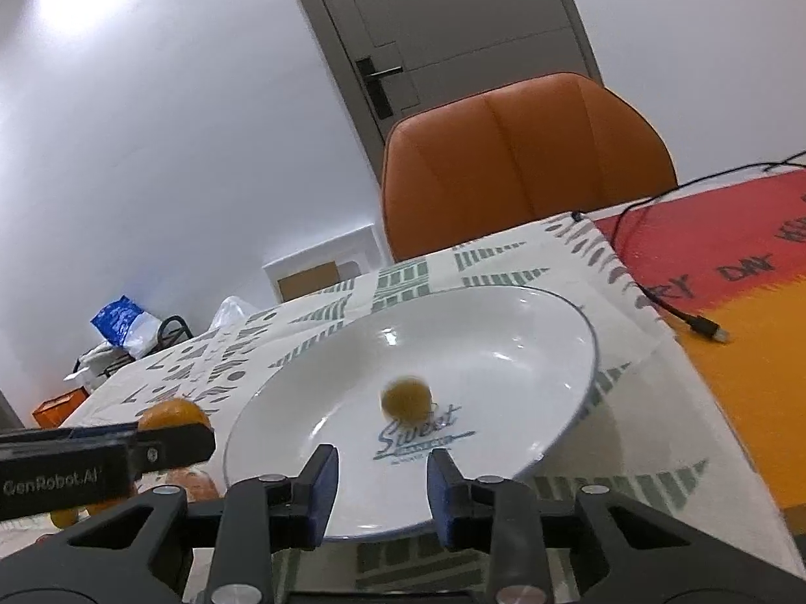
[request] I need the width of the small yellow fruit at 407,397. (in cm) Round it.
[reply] 3 centimetres.
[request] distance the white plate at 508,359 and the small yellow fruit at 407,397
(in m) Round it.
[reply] 0.06 metres.
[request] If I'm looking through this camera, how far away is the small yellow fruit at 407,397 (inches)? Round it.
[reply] 11 inches.
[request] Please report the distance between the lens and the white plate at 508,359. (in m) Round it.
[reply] 0.28 metres.
